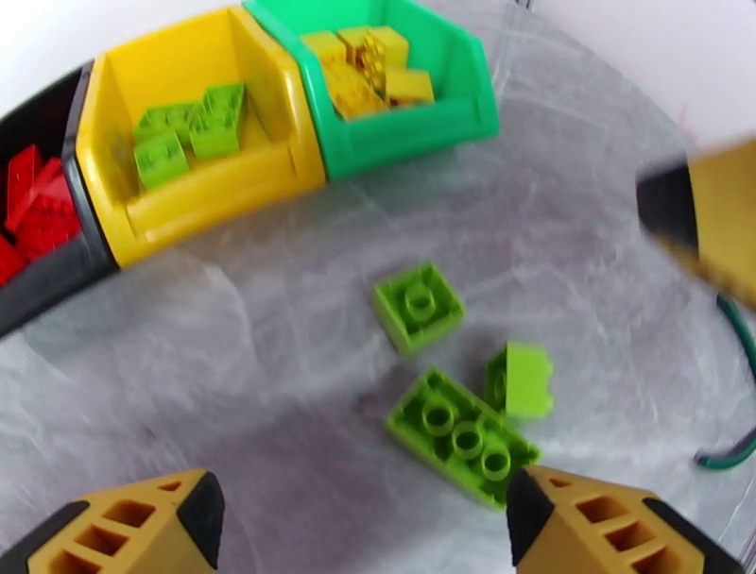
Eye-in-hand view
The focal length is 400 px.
How far to the side of the end effector does the yellow bin @ <169, 66> lie?
Answer:
left: 0.155 m
With 0.09 m more along my pointing direction, would I still be short of the green bin @ <463, 114>?
Answer:
yes
Give the along-axis distance from the fingertip plane to the yellow bin @ <169, 66>.
Answer:
0.238 m
Left or right: which way must the jaws travel to line up with the green bin @ <463, 114>?
Answer:
right
